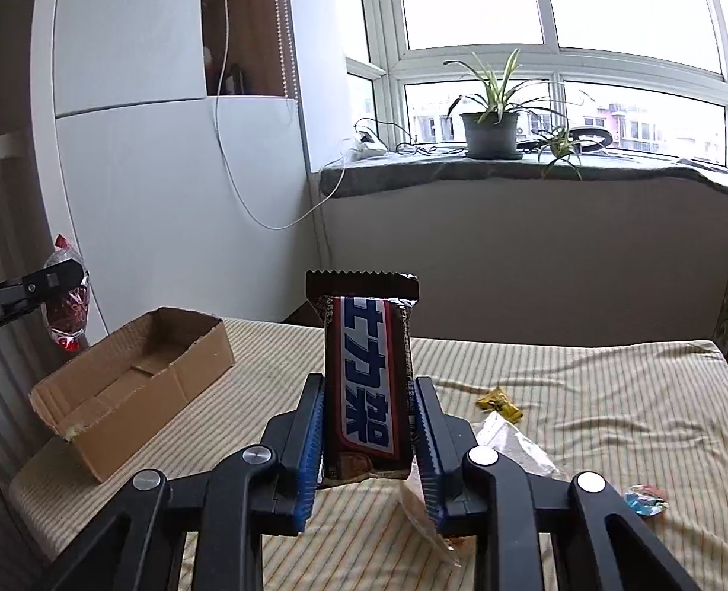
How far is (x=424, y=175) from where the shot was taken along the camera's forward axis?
77.5cm

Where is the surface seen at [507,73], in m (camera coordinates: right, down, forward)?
(0.327, -0.505, 0.672)

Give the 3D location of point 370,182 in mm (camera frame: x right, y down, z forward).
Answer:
(15, -265, 833)

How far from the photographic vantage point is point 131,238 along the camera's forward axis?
1.510ft

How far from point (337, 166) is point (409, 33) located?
3.070ft

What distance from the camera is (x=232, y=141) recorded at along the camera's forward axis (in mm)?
637

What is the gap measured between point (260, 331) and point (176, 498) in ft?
1.559

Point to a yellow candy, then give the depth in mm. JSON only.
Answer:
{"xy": [499, 402], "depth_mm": 325}

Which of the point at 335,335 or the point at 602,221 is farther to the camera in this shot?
the point at 602,221

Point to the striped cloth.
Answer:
(679, 462)

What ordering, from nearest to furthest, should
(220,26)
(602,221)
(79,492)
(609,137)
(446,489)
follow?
1. (446,489)
2. (79,492)
3. (602,221)
4. (220,26)
5. (609,137)

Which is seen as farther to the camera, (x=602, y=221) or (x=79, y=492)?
(x=602, y=221)

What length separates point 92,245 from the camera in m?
0.398

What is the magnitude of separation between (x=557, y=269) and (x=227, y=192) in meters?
0.707

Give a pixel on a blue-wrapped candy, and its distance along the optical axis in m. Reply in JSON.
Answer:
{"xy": [644, 500], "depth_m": 0.176}

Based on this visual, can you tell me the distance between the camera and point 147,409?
320 millimetres

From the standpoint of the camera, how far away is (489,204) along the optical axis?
2.425ft

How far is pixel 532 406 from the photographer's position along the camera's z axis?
0.321 meters

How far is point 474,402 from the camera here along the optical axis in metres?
0.343

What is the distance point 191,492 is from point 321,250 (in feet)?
2.997

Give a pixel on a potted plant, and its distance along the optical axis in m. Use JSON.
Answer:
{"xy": [493, 121], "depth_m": 0.731}

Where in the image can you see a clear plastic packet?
[517, 447]
